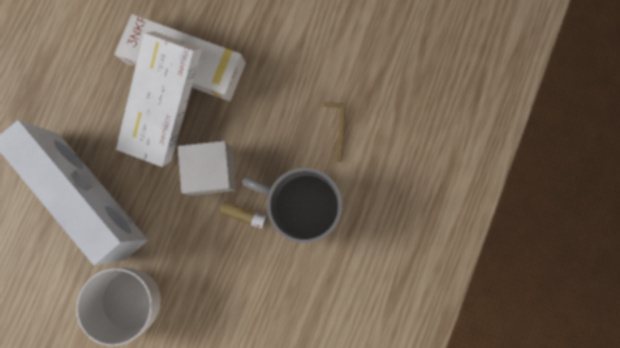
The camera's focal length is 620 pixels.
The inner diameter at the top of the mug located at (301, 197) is 6.9 centimeters.
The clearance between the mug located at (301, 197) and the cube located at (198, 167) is 1.3 centimeters.
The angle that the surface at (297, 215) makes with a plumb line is 90°.
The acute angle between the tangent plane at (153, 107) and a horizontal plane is 24°.
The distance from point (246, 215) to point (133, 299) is 15.3 centimeters.
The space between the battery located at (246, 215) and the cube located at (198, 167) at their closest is 1.1 centimeters.
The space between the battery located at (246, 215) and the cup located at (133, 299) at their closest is 9.8 centimeters.
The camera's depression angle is 85°.
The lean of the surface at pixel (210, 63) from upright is 90°.
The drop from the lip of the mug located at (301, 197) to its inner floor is 5.9 centimeters.
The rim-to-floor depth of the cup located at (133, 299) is 5.2 centimeters.
